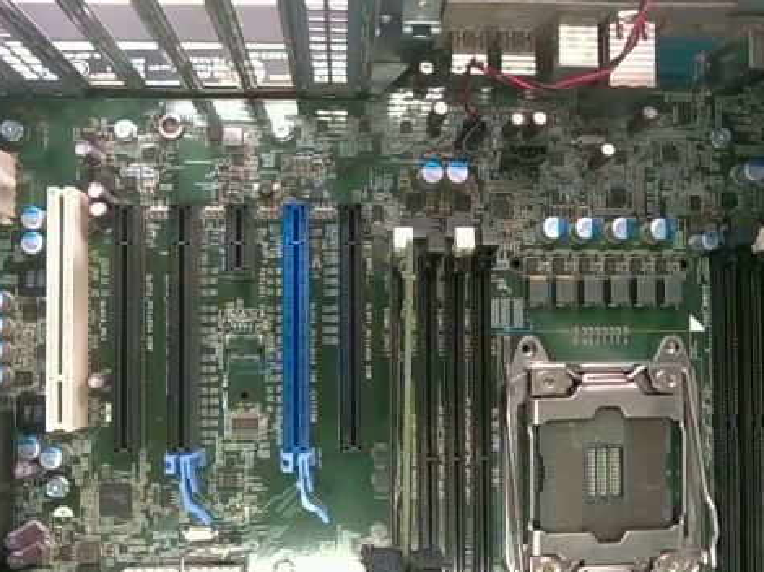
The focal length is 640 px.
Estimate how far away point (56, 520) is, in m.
0.233
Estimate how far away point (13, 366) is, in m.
0.234
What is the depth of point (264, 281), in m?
0.240
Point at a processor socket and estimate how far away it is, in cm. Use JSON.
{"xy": [603, 449], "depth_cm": 24.1}
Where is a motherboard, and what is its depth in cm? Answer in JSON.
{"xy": [285, 332], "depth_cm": 23.4}
